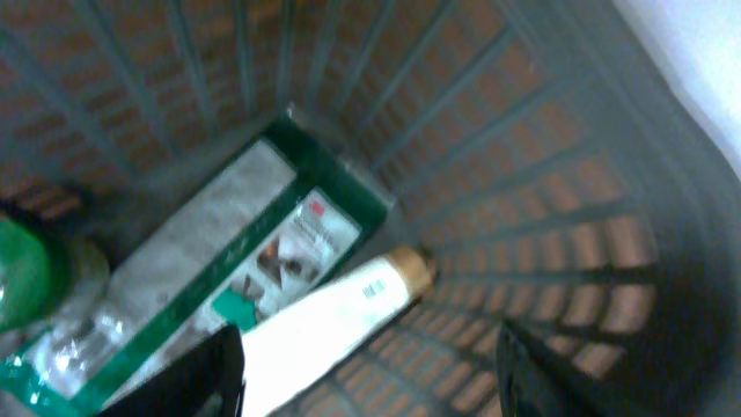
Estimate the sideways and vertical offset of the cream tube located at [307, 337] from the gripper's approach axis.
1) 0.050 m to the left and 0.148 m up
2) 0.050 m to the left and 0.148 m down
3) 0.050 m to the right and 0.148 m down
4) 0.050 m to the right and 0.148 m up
2) 0.050 m to the left and 0.148 m down
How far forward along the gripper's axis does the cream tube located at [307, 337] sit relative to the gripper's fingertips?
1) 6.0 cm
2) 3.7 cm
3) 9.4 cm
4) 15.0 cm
4) 15.0 cm
